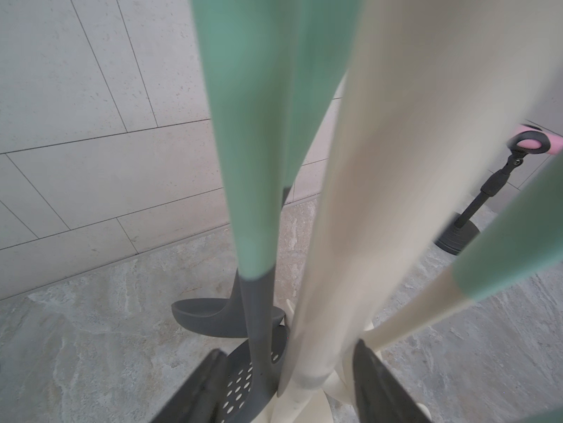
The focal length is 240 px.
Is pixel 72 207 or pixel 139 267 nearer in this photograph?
pixel 72 207

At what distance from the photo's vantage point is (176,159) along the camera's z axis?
0.373 meters

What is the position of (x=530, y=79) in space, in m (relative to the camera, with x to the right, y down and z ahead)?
(0.048, -0.024, 0.045)

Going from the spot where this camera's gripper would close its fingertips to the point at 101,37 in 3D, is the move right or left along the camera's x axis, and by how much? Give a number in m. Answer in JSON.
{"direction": "left", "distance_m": 0.188}

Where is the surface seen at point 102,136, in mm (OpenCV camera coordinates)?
(-225, -88, 314)

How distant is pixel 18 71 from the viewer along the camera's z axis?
0.827 feet

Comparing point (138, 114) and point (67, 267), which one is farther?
point (67, 267)

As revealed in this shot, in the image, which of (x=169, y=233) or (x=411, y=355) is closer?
(x=411, y=355)

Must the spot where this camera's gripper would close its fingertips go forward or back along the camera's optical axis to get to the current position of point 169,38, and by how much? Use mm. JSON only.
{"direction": "forward", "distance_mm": 189}

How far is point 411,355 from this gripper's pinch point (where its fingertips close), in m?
0.336

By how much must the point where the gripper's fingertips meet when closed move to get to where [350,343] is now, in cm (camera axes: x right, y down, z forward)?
(2.4, -0.4, 0.0)

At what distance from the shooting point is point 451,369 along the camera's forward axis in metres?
0.322

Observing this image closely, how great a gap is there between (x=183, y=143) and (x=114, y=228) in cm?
17.5

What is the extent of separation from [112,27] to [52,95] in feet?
0.318

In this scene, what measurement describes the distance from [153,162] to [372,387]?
0.380 meters

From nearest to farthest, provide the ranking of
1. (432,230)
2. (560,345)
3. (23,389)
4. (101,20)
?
(432,230)
(101,20)
(23,389)
(560,345)

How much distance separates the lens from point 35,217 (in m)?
0.332

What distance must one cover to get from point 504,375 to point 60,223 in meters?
0.676

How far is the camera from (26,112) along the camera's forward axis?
271 mm

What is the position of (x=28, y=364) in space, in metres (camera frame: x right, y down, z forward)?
(-0.318, 0.180, 0.303)

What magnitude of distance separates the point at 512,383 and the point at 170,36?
62.0cm

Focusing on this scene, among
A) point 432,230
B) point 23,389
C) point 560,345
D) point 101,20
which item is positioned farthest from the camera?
point 560,345

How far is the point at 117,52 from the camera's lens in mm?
271

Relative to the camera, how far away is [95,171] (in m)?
0.332

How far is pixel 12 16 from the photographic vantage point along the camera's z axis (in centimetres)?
23.1

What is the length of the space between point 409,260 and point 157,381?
1.160ft

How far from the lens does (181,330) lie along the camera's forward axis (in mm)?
337
